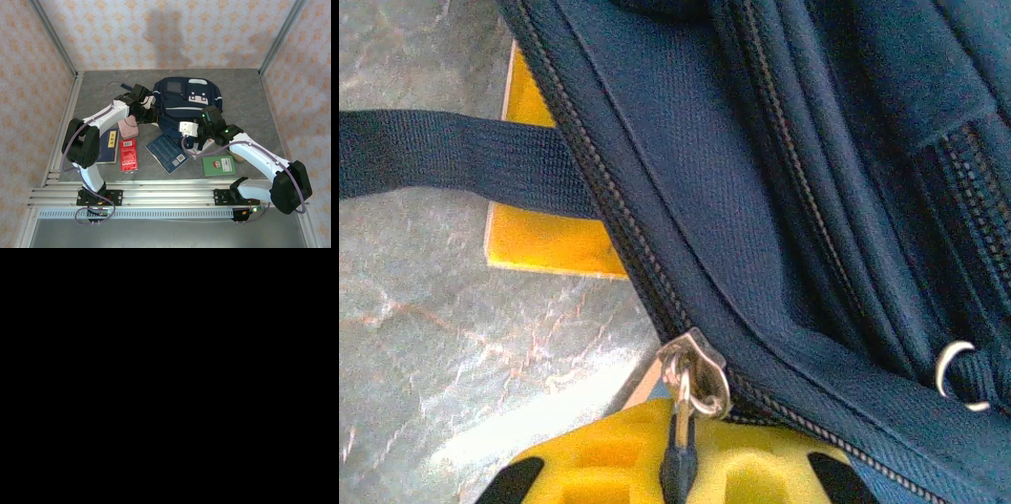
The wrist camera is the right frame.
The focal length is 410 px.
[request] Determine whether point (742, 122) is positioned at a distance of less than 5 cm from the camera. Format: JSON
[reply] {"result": false}
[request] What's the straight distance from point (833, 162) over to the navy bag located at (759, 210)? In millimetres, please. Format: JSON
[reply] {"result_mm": 19}
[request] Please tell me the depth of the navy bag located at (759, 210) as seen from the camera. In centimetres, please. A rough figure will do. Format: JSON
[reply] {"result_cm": 9}
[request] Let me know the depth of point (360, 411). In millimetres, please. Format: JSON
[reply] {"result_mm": 140}
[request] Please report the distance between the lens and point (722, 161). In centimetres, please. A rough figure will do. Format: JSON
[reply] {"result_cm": 9}
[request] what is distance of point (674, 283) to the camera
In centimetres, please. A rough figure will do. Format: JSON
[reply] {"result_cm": 8}
